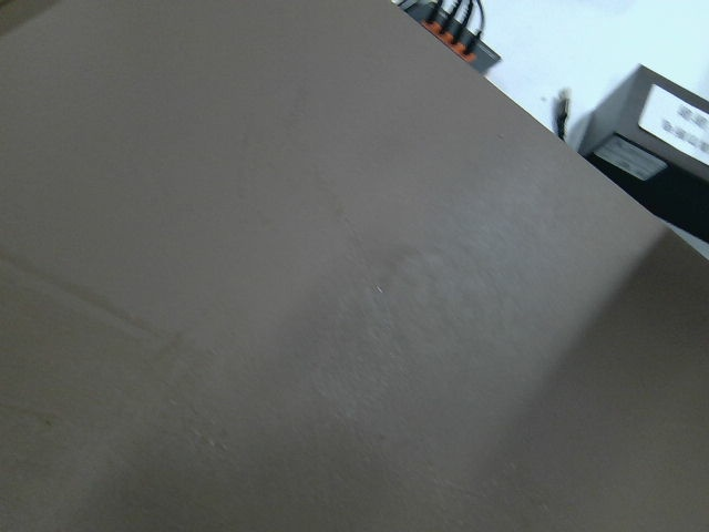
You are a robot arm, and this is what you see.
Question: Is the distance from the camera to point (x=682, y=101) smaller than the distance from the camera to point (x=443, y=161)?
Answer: no

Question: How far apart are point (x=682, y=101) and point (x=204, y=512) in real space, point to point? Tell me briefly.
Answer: Straight-line distance, point (x=682, y=101) to point (x=204, y=512): 18.8 inches.

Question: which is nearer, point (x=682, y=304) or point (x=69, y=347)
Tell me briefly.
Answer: Between point (x=682, y=304) and point (x=69, y=347), the one that comes first in depth is point (x=69, y=347).

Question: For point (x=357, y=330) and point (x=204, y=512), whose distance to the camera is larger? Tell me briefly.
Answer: Of the two, point (x=357, y=330) and point (x=204, y=512), the farther is point (x=357, y=330).

